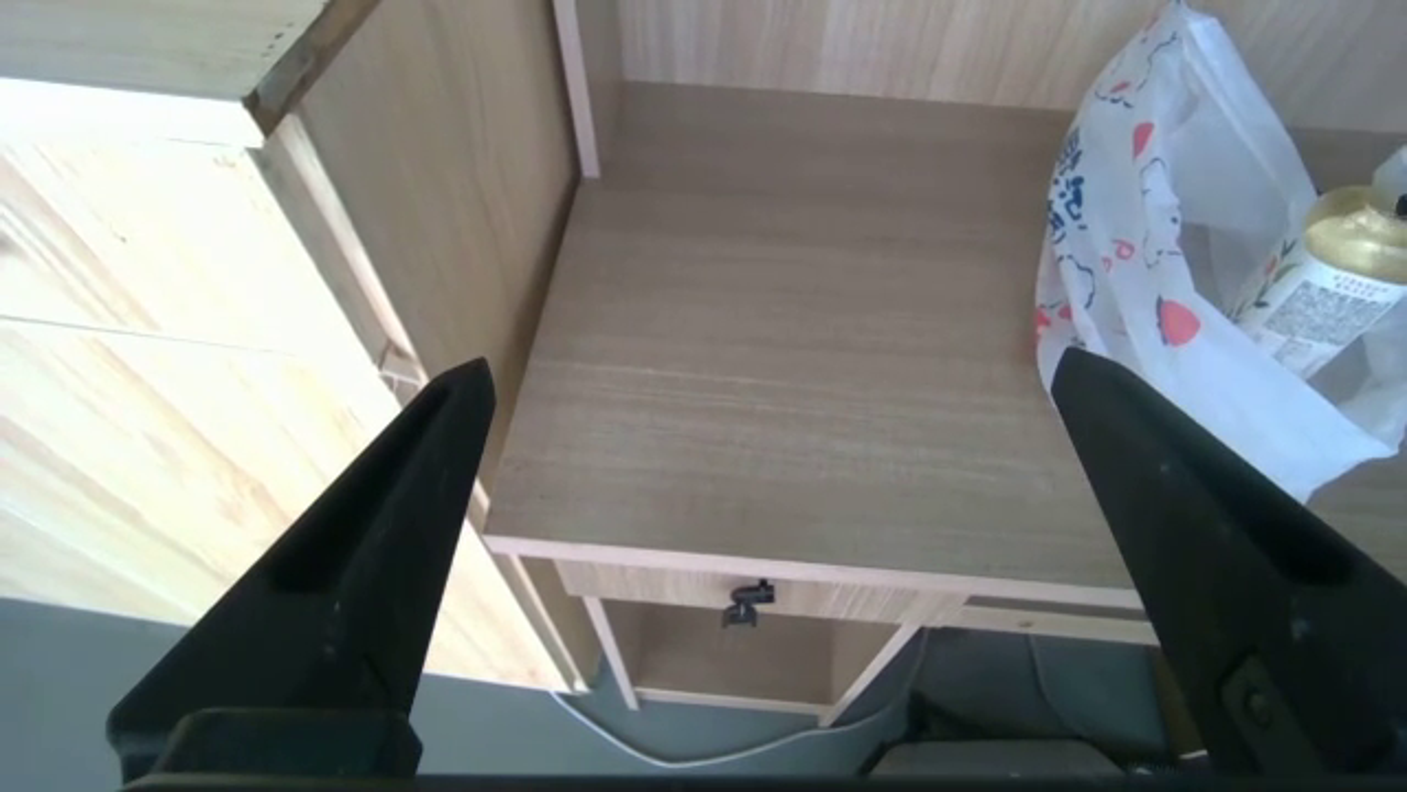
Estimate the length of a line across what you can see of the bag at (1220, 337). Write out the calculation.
True size ≈ 28.5 cm
Edges: (1075, 119), (1319, 485)
Apparent size = sqrt((1319 - 1075)^2 + (485 - 119)^2) = 440 px
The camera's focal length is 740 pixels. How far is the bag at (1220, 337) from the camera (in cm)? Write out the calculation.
Distance = focal length * true size / apparent size = 740 * 28.5 / 440 = 47.9 cm
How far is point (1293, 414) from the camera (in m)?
0.384
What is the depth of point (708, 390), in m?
0.488
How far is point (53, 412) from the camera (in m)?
0.457
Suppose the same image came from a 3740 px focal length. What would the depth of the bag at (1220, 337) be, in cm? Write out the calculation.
Distance = focal length * true size / apparent size = 3740 * 28.5 / 440 = 242.2 cm
